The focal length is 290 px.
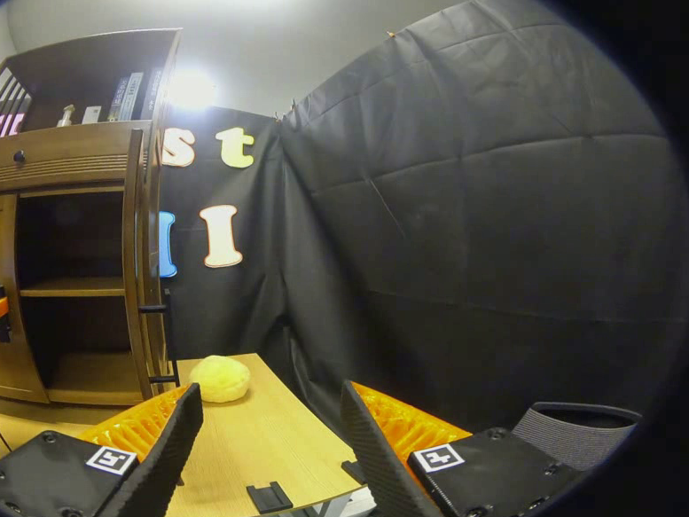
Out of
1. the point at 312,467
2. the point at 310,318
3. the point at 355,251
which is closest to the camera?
the point at 312,467

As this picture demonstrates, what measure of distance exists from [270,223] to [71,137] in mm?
1076

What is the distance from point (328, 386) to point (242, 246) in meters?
0.830

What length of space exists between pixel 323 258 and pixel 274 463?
2.712 ft

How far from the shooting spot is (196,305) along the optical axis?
1.175m

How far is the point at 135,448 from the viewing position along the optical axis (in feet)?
0.189

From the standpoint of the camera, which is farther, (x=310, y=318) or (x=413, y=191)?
(x=310, y=318)

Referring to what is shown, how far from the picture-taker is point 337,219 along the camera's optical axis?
0.987 meters

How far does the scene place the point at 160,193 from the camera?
105.0cm

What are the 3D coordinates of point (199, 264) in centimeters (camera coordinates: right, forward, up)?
(-66.0, 118.3, -3.0)

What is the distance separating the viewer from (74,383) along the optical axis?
15.35 inches

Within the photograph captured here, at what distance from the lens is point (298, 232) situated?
1215mm

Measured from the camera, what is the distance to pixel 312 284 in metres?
1.129

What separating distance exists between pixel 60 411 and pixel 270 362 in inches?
40.48

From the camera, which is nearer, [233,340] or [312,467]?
[312,467]

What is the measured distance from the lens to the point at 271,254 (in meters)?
1.368

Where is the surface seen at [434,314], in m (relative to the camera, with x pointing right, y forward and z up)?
(0.220, 0.648, -0.146)

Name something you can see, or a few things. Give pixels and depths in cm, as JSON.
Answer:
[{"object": "wooden table", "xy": [250, 447], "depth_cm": 46.1}, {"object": "wooden shoe cabinet", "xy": [56, 163], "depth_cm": 29.6}]
